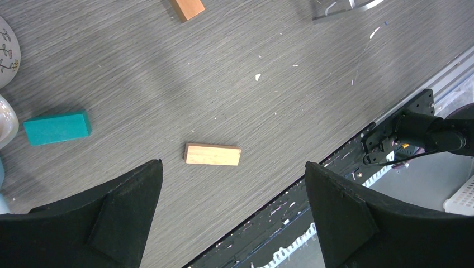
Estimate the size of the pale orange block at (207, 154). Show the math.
True size ≈ 7.5 cm
Opposite edges: (185, 153), (239, 157)
Size in the image = √((239 − 185)² + (157 − 153)²) = 54 px
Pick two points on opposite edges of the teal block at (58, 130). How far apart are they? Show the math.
True size ≈ 2.6 cm
Opposite edges: (55, 115), (60, 141)
Size in the image = √((60 − 55)² + (141 − 115)²) = 26 px
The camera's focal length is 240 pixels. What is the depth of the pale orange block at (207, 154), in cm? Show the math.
Depth = focal length × true size ÷ size in the image = 240 × 7.5 ÷ 54 = 33.3 cm
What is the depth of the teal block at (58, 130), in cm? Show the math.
Depth = focal length × true size ÷ size in the image = 240 × 2.6 ÷ 26 = 24.0 cm
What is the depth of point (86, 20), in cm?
24.2
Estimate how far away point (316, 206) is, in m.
0.13
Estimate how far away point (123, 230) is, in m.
0.10
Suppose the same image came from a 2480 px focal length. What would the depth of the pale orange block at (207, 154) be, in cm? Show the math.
Depth = focal length × true size ÷ size in the image = 2480 × 7.5 ÷ 54 = 344.4 cm
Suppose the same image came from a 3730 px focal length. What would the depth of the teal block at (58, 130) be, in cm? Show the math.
Depth = focal length × true size ÷ size in the image = 3730 × 2.6 ÷ 26 = 373.0 cm
